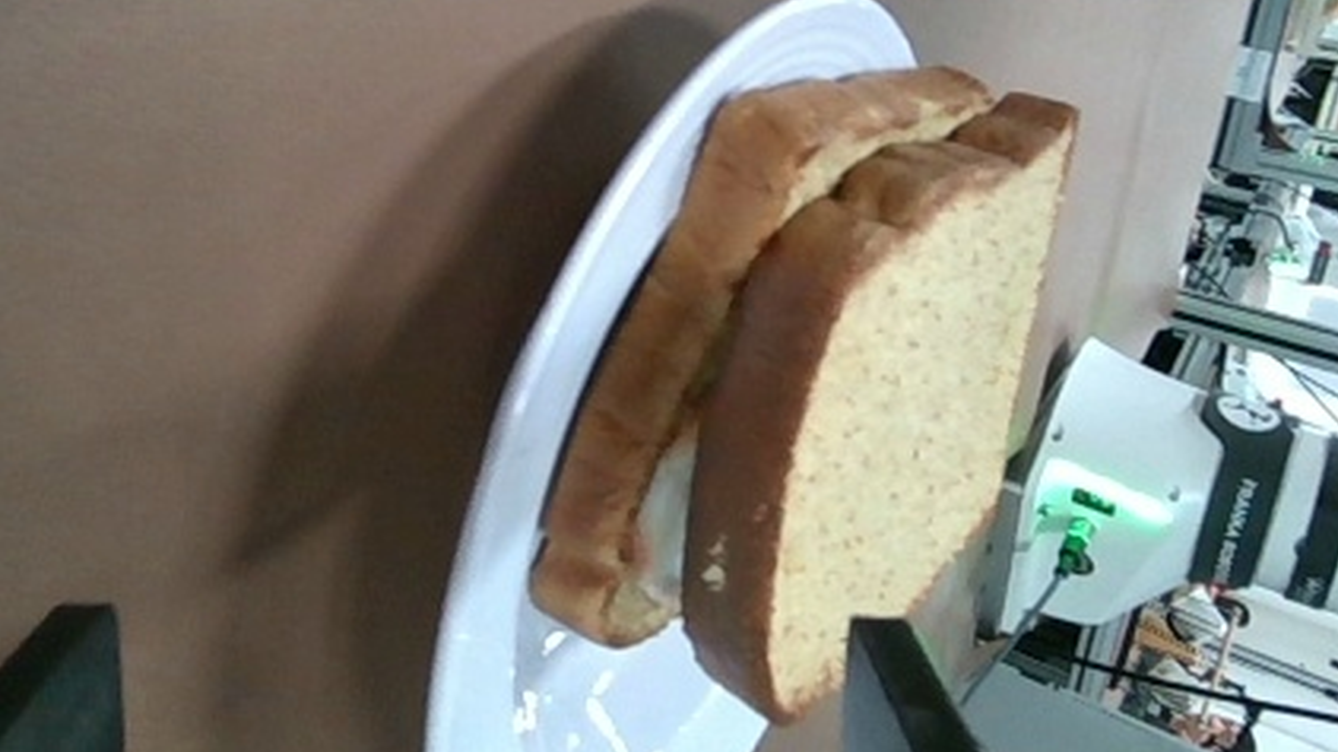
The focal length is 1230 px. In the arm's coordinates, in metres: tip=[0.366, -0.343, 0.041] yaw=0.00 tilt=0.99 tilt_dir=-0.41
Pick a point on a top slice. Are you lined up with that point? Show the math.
Top slice: at (902, 401)
Going straight down, the gripper lands at: (221, 541)
Error right in the picture ≈ 0.113 m
Error up in the picture ≈ -0.011 m (measured in the arm's xy plane; from this camera angle, the point appears above the landing spot)
Picture right, in the arm's axes = (cos(yaw), sin(yaw)) = (cos(0.00), sin(0.00)) = (1.000, 0.000)
Picture up, in the arm's axes = (-sin(yaw), cos(yaw)) = (0.000, 1.000)
Move = error right × picture right + error up × picture up = 0.113 × (1.000, 0.000) + (-0.011) × (0.000, 1.000) = (0.113, -0.011) m
New position = tip + move = (0.366, -0.343) + (0.113, -0.011) = (0.479, -0.354) m
Distance to move = √(0.113² + (-0.011)²) = 0.114 m
Lined up (within 0.02 m)? 0.114 ≥ 0.02, so no
